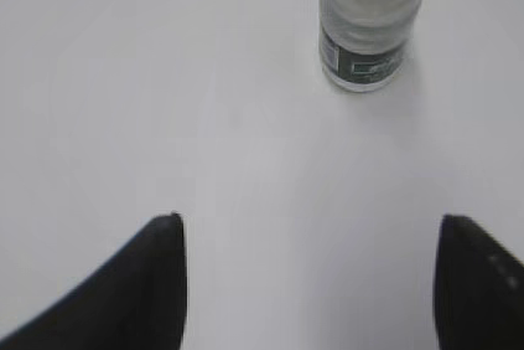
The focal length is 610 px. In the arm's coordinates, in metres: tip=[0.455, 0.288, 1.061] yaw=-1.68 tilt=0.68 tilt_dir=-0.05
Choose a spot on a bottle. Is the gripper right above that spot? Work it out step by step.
Bottle: at (369, 11)
Where the gripper would land: (319, 286)
Offset right in the picture: about 0.027 m
Offset up in the picture: about 0.140 m
Picture right, in the arm's axes = (cos(yaw), sin(yaw)) = (cos(-1.68), sin(-1.68)) = (-0.109, -0.994)
Picture up, in the arm's axes = (-sin(yaw), cos(yaw)) = (0.994, -0.109)
Move = offset right * picture right + offset up * picture up = 0.027 * (-0.109, -0.994) + 0.140 * (0.994, -0.109) = (0.136, -0.042) m
New position = tip + move = (0.455, 0.288) + (0.136, -0.042) = (0.591, 0.246) m
Distance to move = sqrt(0.136^2 + (-0.042)^2) = 0.142 m
Lined up (within 0.02 m)? 0.142 >= 0.02, so no
